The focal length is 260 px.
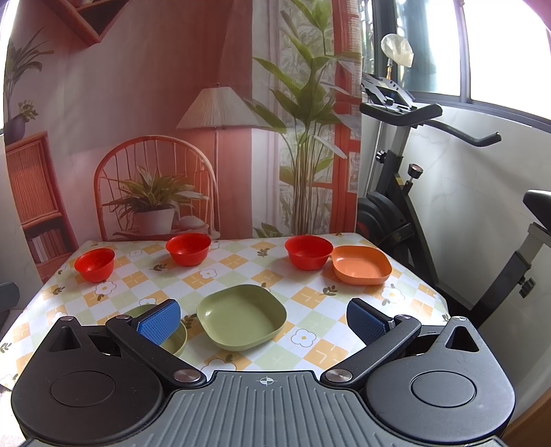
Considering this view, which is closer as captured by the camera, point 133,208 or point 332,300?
point 332,300

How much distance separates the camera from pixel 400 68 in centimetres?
111.2

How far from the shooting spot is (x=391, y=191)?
2.888ft

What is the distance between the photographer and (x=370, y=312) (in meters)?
0.107

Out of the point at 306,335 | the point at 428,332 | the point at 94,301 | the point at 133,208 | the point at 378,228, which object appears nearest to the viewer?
the point at 428,332

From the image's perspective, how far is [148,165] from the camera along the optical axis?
0.718 meters

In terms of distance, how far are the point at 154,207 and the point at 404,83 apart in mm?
1470

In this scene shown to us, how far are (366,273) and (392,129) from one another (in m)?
0.892

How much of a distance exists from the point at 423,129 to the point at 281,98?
0.702 meters

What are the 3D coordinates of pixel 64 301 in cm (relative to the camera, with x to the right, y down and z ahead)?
(-48.2, 14.6, 47.4)

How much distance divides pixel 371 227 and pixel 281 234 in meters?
0.385

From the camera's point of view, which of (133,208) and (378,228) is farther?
(378,228)

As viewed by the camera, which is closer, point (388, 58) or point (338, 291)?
point (338, 291)

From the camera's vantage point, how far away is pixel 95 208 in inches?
28.86

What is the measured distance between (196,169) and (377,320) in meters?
0.764

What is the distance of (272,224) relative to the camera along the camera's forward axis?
36.11 inches

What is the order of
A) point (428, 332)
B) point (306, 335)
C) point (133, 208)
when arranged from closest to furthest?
1. point (428, 332)
2. point (306, 335)
3. point (133, 208)

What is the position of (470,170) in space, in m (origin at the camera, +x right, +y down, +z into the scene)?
(0.806, -0.277, 0.745)

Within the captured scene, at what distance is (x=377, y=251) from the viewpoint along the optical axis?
0.640m

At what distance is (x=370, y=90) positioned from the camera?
0.743 metres

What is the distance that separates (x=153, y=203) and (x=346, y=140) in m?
0.695

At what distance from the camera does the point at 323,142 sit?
2.671ft

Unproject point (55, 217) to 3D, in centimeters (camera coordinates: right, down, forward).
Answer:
(-74.0, -8.3, 69.1)
